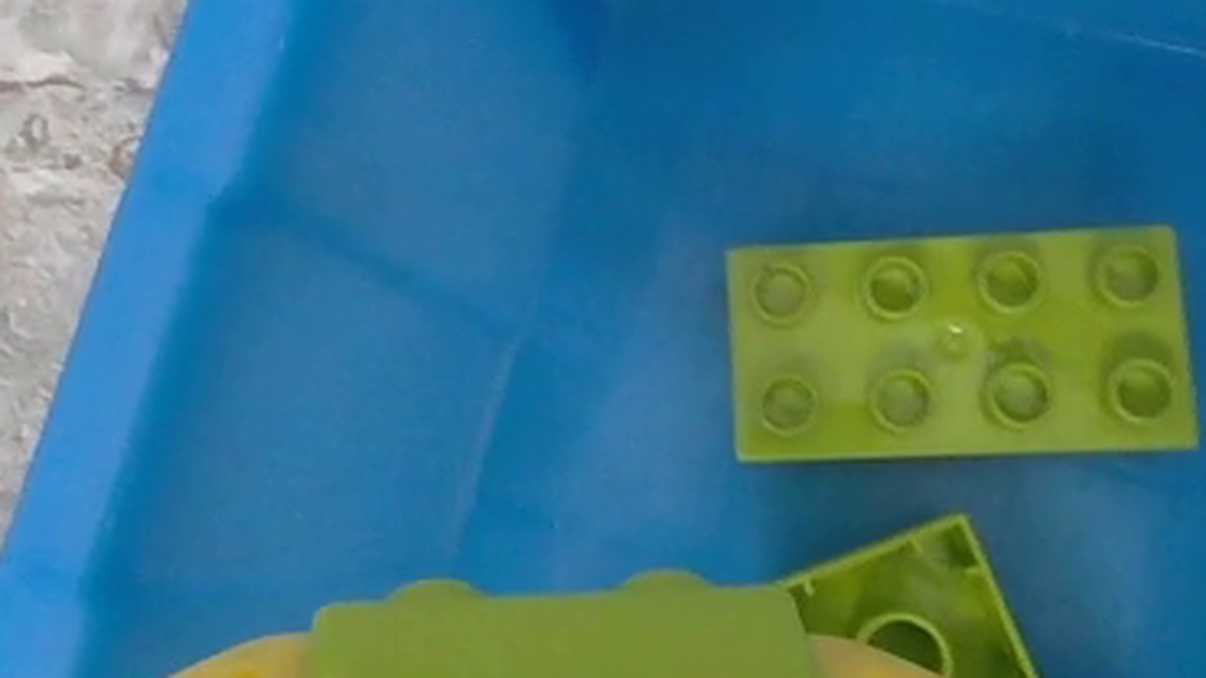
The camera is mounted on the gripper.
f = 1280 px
What's the camera depth reading for the lime green brick at (917,598)? -> Estimated at 0.176 m.
Looking at the lime green lego at (937,347), how wide is it? -> My estimate is 0.031 m.
How far from the lime green brick at (917,598) is the lime green lego at (937,347)? -> Around 0.035 m, point to point.
how long is the thing, the lime green lego at (937,347) -> 0.063 m.
Could you estimate how far the lime green lego at (937,347) is from the camera? -> It's roughly 0.183 m from the lens.
